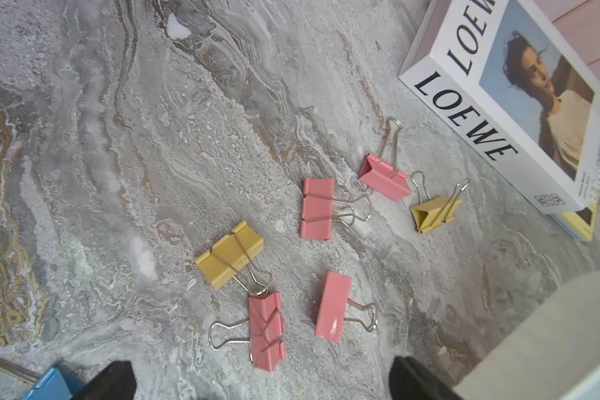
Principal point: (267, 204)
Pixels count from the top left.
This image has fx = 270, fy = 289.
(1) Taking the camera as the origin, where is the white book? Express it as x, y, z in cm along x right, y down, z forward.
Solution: (24.8, -14.3, 29.1)
